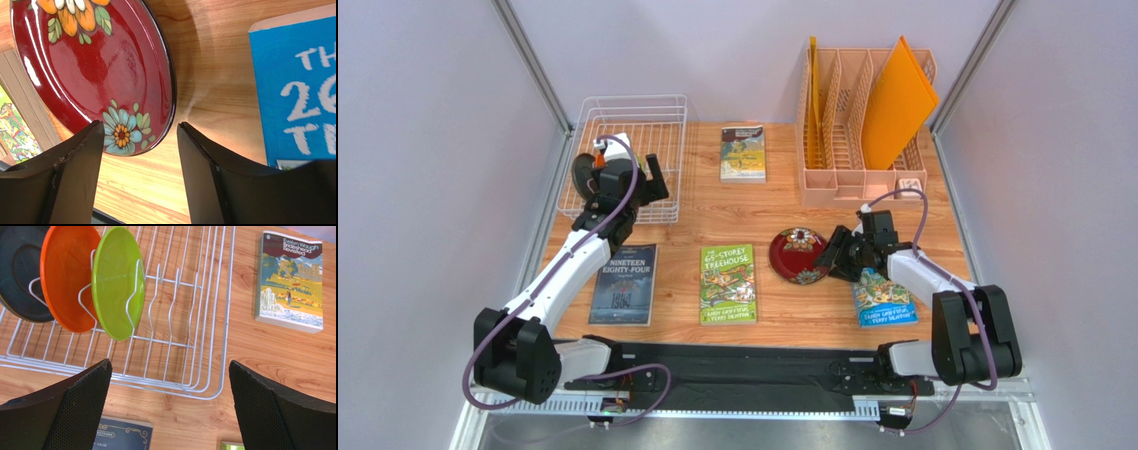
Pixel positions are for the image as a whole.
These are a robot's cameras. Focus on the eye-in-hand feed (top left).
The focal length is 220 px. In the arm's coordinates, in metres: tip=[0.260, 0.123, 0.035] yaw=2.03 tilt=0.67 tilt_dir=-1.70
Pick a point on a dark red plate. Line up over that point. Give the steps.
Dark red plate: pixel (93, 74)
Where the gripper would land: (148, 116)
Gap right in the picture ≈ -0.053 m
Gap up in the picture ≈ 0.019 m
Picture right, in the arm's axes = (cos(yaw), sin(yaw)) = (cos(2.03), sin(2.03)) = (-0.443, 0.896)
Picture up, in the arm's axes = (-sin(yaw), cos(yaw)) = (-0.896, -0.443)
Move = gap right · picture right + gap up · picture up = -0.053 · (-0.443, 0.896) + 0.019 · (-0.896, -0.443) = (0.006, -0.056) m
Target = tip + move = (0.260, 0.123) + (0.006, -0.056) = (0.266, 0.067) m
Length of the move = √(0.006² + (-0.056)²) = 0.056 m
Lined up to begin with (within 0.02 m)? 0.056 ≥ 0.02, so no
